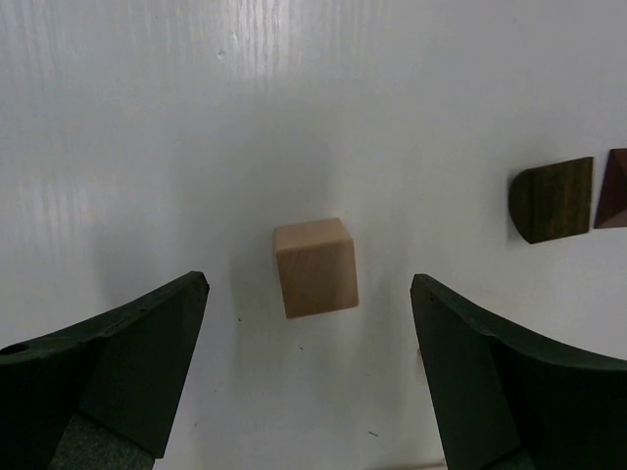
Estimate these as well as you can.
What gripper opening do I need for the orange-brown block at x=314, y=250?
(a) 1.7 centimetres (b) 2.9 centimetres
b
What distance is the orange-brown block at x=314, y=250 from the camera at?
(a) 14.6 centimetres (b) 7.0 centimetres (c) 4.8 centimetres (d) 10.1 centimetres
a
